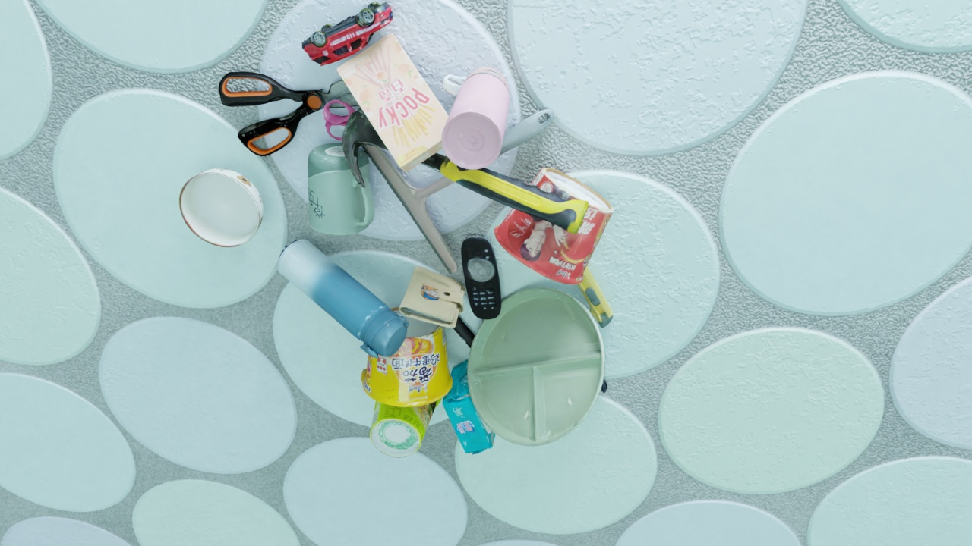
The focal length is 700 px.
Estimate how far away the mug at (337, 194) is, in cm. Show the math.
Edge pixels: (339, 143), (339, 235)
True span across the line of sight: about 12.5 cm
Span in pixels = 235 - 143 = 92 px
Depth = focal length * true span / span in pixels = 700 * 12.5 / 92 = 95.1 cm
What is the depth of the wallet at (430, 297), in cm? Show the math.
Edge pixels: (406, 289), (462, 310)
True span across the line of sight: about 8.6 cm
Span in pixels = sqrt((462 - 406)^2 + (310 - 289)^2) = 60 px
Depth = focal length * true span / span in pixels = 700 * 8.6 / 60 = 100.3 cm
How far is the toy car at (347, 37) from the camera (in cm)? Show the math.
Edge pixels: (304, 51), (392, 10)
True span across the line of sight: about 11.9 cm
Span in pixels = sqrt((392 - 304)^2 + (51 - 10)^2) = 97 px
Depth = focal length * true span / span in pixels = 700 * 11.9 / 97 = 85.9 cm
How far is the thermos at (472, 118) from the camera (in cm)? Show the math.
Edge pixels: (488, 68), (467, 169)
True span across the line of sight: about 12.1 cm
Span in pixels = sqrt((488 - 467)^2 + (169 - 68)^2) = 103 px
Depth = focal length * true span / span in pixels = 700 * 12.1 / 103 = 82.2 cm
